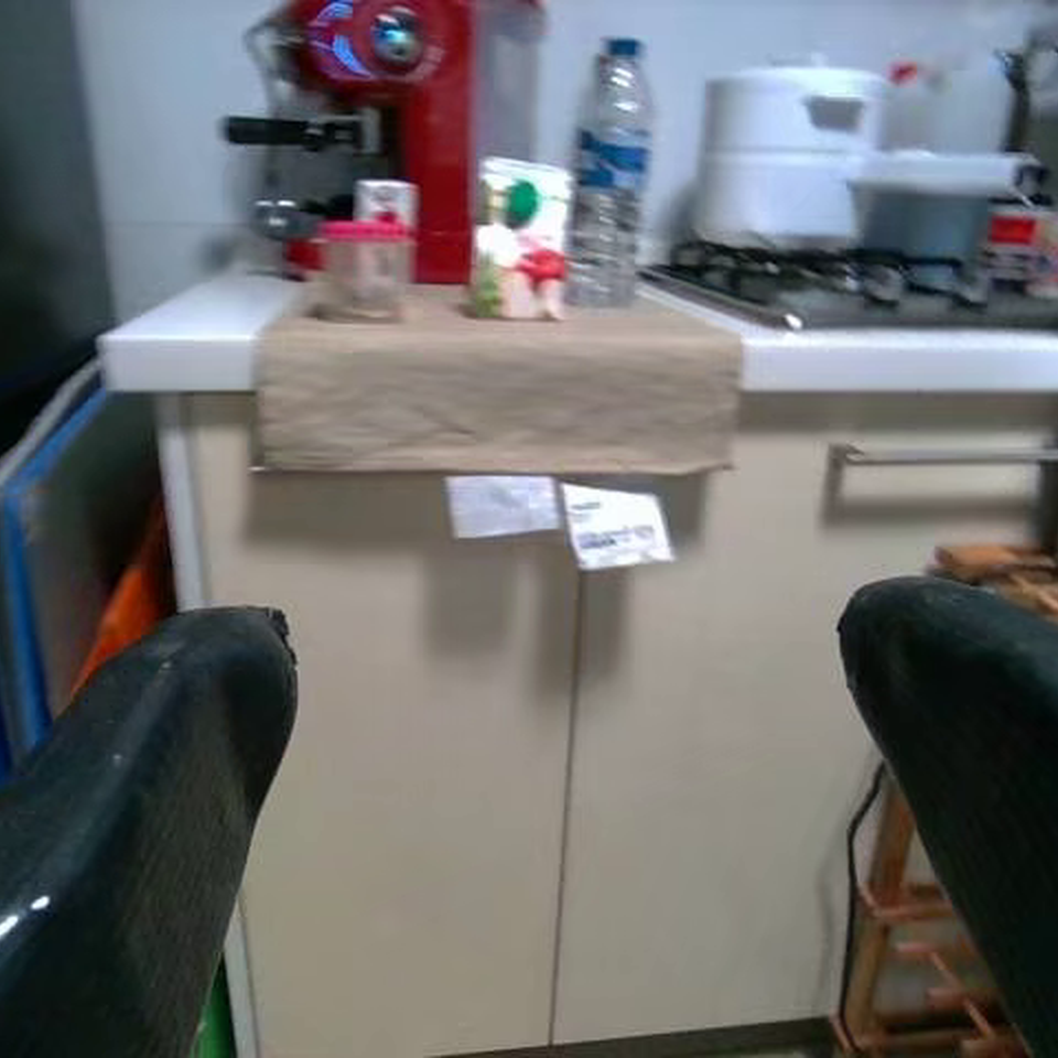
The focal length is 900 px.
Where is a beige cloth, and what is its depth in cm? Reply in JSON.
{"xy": [613, 391], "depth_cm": 59.4}
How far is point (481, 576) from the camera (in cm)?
65.7
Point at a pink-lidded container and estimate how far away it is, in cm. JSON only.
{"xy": [369, 254], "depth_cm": 60.3}
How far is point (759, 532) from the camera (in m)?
0.672
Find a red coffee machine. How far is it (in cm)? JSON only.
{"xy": [389, 60], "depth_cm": 79.2}
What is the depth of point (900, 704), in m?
0.092
